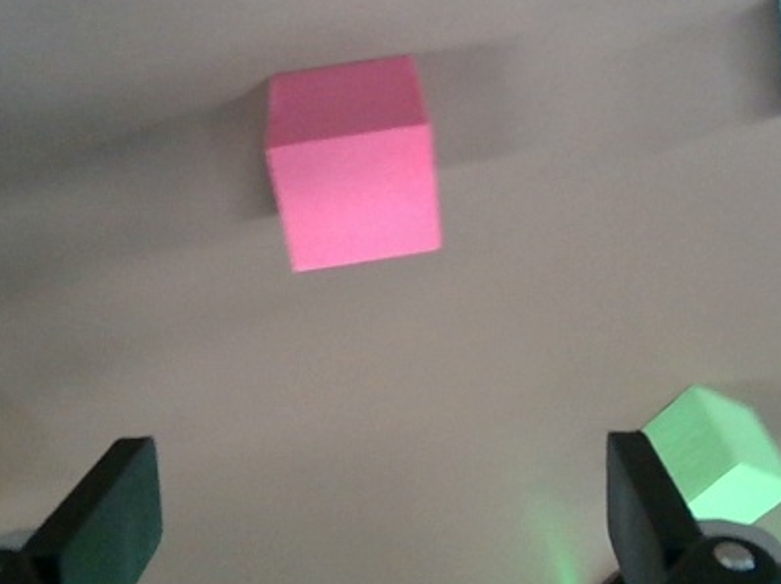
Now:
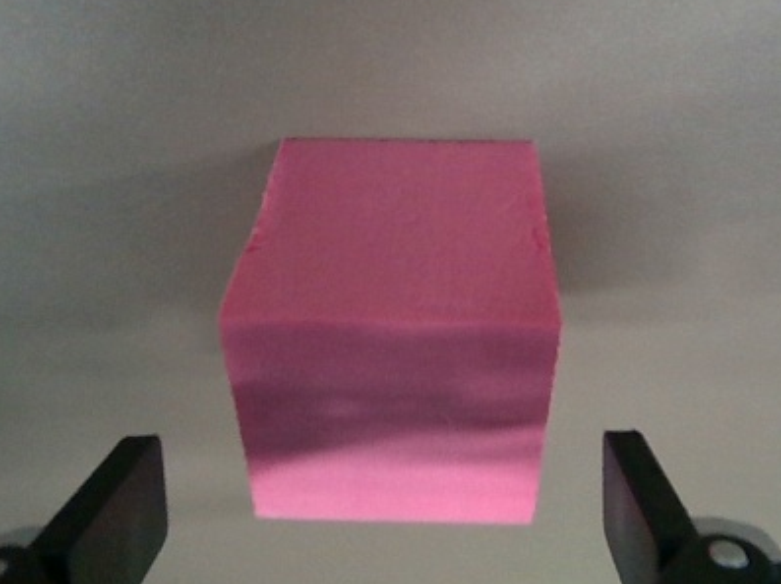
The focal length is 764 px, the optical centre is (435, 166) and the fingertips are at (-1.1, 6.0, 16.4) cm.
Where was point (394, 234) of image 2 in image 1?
[344, 103]
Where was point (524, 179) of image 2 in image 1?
[406, 71]
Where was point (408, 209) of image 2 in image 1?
[349, 92]
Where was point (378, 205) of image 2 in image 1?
[333, 93]
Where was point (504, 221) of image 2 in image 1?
[399, 89]
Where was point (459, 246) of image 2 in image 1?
[378, 102]
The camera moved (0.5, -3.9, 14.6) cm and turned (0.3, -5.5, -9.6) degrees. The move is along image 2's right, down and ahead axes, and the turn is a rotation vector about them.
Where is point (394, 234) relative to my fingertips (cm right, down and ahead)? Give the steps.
Same point in image 1: (344, 103)
Lens distortion: small
Without the rotation = (344, 103) rotated by (-0.3, 5.5, 9.6) degrees = (429, 99)
Disparity in y = 99 - 234 = -135 px
Pixels from centre = 99 - 166 = -67 px
Depth = (focal length × move down - pixels from centre × move ahead) / disparity = (764 × (-3.9) - (-67) × 14.6) / (-135) = (-2979.6 - (-978.2)) / (-135) = -2001.4 / (-135) = 14.8 cm
Right of the camera = (x - centre x) × depth / focal length = (394 - 435) × 14.8 / 764 = -0.8 cm
Down from the camera = (y - centre y) × depth / focal length = (234 - 166) × 14.8 / 764 = 1.3 cm
From the fingertips = (right, down, depth) - fingertips = (-0.8, 1.3, 14.8) - (-1.1, 6.0, 16.4) = (0.3, -4.7, -1.6) cm
Between the fingers? no
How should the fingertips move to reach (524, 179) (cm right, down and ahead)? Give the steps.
Same point in image 1: (406, 71)
Lens distortion: small
Without the rotation = (406, 71) rotated by (-0.3, 5.5, 9.6) degrees = (495, 77)
Disparity in y = 77 - 179 = -102 px
Pixels from centre = 77 - 166 = -89 px
Depth = (focal length × move down - pixels from centre × move ahead) / disparity = (764 × (-3.9) - (-89) × 14.6) / (-102) = (-2979.6 - (-1299.4)) / (-102) = -1680.2 / (-102) = 16.5 cm
Right of the camera = (x - centre x) × depth / focal length = (524 - 435) × 16.5 / 764 = 1.9 cm
Down from the camera = (y - centre y) × depth / focal length = (179 - 166) × 16.5 / 764 = 0.3 cm
From the fingertips = (right, down, depth) - fingertips = (1.9, 0.3, 16.5) - (-1.1, 6.0, 16.4) = (3.0, -5.7, 0.1) cm
Between the fingers? no
